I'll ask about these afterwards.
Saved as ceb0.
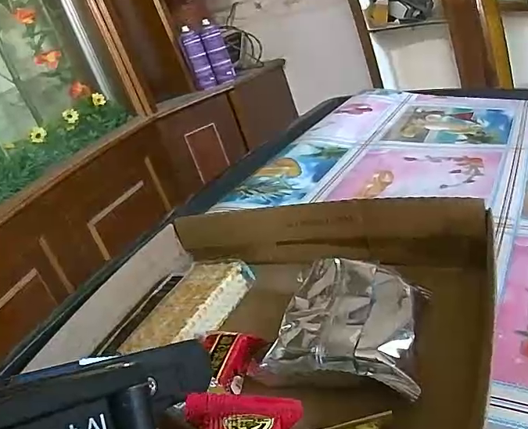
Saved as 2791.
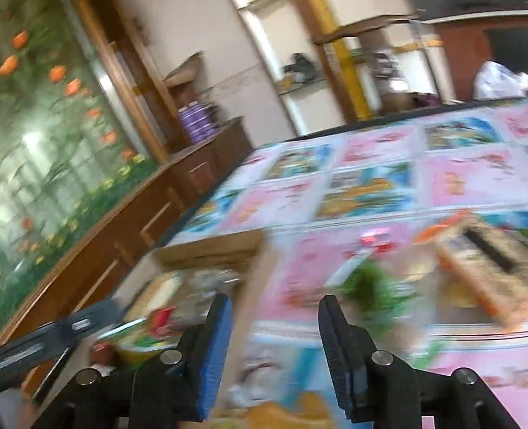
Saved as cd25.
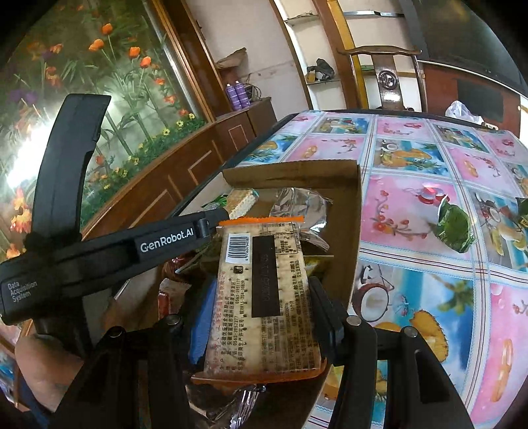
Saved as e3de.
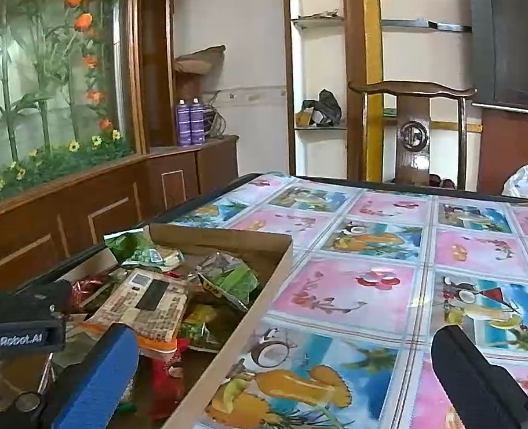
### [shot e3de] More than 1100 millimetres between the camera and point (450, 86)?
yes

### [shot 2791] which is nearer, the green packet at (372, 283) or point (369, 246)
the green packet at (372, 283)

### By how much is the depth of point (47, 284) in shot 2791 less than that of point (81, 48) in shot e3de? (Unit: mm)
382 millimetres

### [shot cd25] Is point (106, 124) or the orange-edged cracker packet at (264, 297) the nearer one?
the orange-edged cracker packet at (264, 297)

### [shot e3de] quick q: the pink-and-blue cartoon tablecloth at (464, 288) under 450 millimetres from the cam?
yes

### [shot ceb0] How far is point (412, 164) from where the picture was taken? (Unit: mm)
405 millimetres

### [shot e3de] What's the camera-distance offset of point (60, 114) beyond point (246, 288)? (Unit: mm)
855 millimetres

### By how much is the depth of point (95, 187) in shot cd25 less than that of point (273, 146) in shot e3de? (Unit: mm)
1185 millimetres

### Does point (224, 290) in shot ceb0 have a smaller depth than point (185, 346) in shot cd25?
no

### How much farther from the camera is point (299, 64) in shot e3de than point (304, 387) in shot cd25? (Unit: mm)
1480 millimetres

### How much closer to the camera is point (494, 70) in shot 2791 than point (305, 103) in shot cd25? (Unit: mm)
408 millimetres

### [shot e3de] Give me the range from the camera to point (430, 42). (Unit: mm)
1404 millimetres

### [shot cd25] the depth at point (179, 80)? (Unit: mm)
984 millimetres

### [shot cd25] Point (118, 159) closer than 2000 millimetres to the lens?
yes

